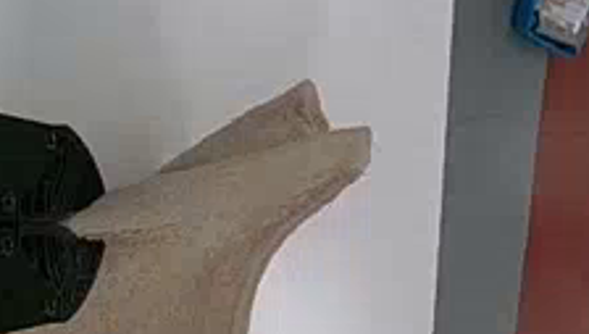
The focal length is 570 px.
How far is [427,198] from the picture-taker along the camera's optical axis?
44.1 cm

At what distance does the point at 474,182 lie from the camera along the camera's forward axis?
1.860 meters

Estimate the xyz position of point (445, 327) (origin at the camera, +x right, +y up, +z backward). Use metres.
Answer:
(0.526, -0.558, -1.929)

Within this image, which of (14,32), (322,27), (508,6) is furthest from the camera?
(508,6)

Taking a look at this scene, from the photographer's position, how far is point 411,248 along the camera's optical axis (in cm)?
44.3

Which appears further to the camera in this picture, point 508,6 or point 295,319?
point 508,6

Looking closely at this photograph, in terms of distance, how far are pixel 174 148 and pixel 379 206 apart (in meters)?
0.169

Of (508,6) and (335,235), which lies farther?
(508,6)

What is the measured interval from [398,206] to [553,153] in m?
1.909

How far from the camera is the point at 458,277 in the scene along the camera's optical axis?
6.287 feet

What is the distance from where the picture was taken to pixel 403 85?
400mm

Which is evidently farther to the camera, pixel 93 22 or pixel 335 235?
pixel 335 235

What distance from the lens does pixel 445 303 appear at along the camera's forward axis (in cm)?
190.1

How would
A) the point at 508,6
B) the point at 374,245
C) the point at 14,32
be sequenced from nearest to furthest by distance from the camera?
the point at 14,32
the point at 374,245
the point at 508,6

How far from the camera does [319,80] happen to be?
355 millimetres

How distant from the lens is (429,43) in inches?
16.10

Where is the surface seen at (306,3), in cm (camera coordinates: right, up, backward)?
(0.7, 9.3, -34.0)

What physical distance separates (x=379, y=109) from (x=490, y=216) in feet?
5.555

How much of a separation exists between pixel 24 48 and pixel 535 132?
2000mm

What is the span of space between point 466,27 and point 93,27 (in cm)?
156.7

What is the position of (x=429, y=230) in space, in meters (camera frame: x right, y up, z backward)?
(0.108, -0.051, -0.451)

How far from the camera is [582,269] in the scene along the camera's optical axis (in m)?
2.451

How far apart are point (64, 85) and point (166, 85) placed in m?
0.051
